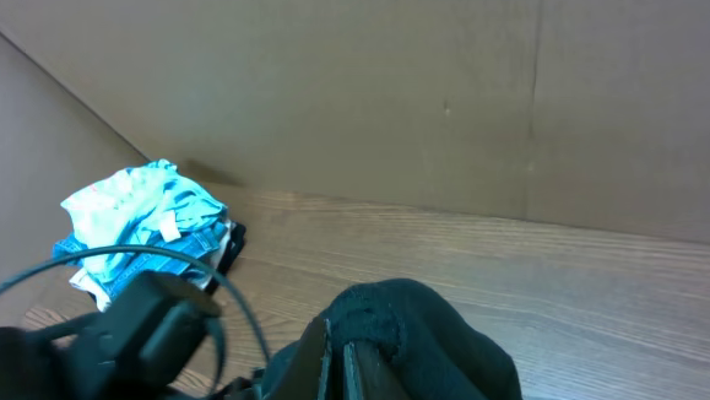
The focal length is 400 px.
Camera-wise, the point at (426, 157) or the point at (684, 49), which is closer?
the point at (684, 49)
The point at (353, 158): more than 20 inches from the lens or not? Return a boolean.
true
For the point at (629, 352) and the point at (205, 126), whose distance to the camera is larger?
the point at (205, 126)
From the camera's point of view, is the point at (525, 75) more than 8.9 inches away? Return a boolean.
true
Tell me how far it is between the point at (525, 75) and the point at (684, 49). No need to be exact.
~5 inches
Compute the depth of the point at (509, 25) in camera coordinates. No need to be exact.
~15 inches
